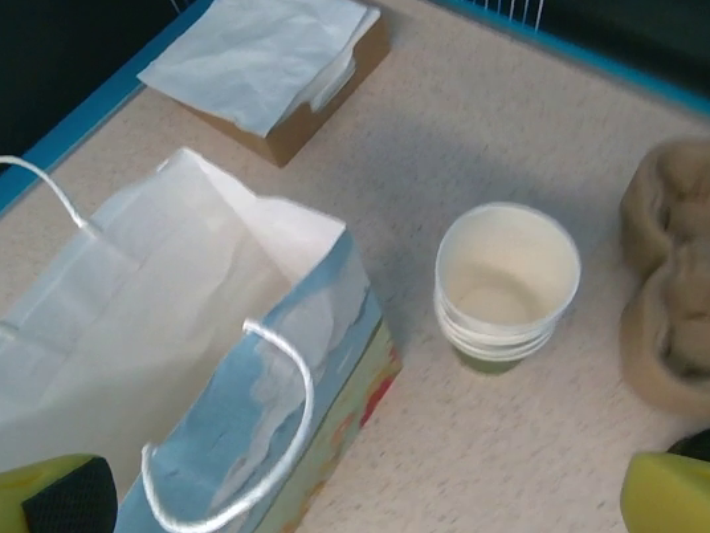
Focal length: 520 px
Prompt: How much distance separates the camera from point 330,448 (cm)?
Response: 39.9 cm.

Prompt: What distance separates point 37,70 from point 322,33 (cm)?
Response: It comes to 37.3 cm.

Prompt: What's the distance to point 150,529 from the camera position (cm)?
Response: It's about 21.9 cm away.

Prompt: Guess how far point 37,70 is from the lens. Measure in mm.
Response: Its depth is about 664 mm.

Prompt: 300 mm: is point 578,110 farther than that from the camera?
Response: yes

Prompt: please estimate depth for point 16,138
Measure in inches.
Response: That's 27.1 in.

